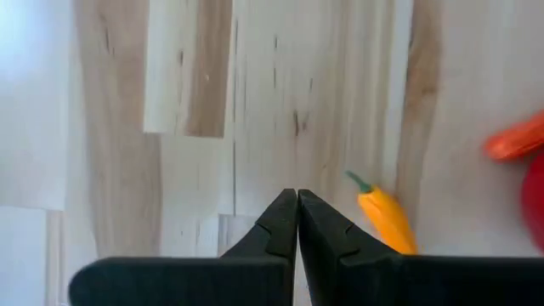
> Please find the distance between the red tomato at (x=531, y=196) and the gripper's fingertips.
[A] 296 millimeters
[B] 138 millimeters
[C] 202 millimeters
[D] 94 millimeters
[D]
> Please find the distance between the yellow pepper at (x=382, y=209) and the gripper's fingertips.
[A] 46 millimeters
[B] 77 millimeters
[A]
